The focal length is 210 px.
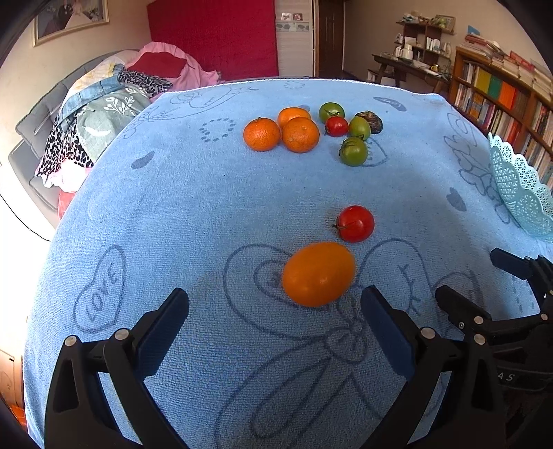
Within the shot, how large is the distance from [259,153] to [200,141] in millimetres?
86

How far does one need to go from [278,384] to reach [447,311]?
0.12 m

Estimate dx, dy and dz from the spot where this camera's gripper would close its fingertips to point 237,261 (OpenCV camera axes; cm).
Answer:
(-2.5, -1.2, 1.2)

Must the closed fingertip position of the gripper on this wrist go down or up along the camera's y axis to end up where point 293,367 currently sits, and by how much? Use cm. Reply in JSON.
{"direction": "down", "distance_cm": 4.5}

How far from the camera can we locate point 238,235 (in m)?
0.15

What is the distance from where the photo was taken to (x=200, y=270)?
0.14 metres

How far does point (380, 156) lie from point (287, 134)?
0.11 metres

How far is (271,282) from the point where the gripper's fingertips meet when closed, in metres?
0.004

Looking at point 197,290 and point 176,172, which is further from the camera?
point 176,172

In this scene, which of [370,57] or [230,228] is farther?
[370,57]

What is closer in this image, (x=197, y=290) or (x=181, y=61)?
(x=197, y=290)

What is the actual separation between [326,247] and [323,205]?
0.205 feet

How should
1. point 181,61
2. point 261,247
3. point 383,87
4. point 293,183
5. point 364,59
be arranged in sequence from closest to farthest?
point 261,247, point 293,183, point 383,87, point 181,61, point 364,59

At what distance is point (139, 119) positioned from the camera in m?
0.32

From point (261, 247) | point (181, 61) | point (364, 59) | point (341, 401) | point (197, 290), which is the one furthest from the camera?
point (364, 59)

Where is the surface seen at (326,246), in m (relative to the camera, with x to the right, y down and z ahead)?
(0.030, 0.010, 0.120)

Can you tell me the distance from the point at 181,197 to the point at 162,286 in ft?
0.28

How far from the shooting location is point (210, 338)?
4.37 inches

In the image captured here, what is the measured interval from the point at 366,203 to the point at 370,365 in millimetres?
131

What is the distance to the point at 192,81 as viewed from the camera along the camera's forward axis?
49.29 inches

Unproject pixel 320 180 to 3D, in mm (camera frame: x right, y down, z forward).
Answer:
(43, -44, 191)

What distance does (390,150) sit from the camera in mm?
225

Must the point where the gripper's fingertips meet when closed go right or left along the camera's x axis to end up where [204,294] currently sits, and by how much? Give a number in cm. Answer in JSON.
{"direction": "left", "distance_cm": 4.5}

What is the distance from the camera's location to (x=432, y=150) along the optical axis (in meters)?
0.23

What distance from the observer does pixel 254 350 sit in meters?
0.11

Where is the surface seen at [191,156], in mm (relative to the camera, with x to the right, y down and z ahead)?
(-94, -80, 218)

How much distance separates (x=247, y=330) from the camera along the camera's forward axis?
0.378 ft
